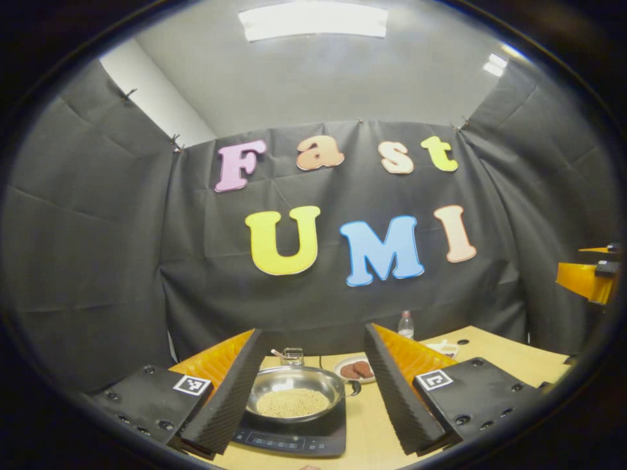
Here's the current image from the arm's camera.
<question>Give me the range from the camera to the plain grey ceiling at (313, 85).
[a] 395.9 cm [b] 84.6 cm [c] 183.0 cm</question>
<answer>[c]</answer>
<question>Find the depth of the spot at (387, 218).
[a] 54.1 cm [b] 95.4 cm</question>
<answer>[b]</answer>
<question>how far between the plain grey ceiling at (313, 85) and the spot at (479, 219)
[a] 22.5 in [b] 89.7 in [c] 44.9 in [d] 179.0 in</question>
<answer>[b]</answer>
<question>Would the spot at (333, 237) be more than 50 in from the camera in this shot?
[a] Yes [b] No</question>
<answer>[b]</answer>
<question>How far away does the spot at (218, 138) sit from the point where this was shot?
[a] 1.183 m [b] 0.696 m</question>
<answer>[a]</answer>
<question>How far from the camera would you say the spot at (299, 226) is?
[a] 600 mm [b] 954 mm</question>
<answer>[b]</answer>
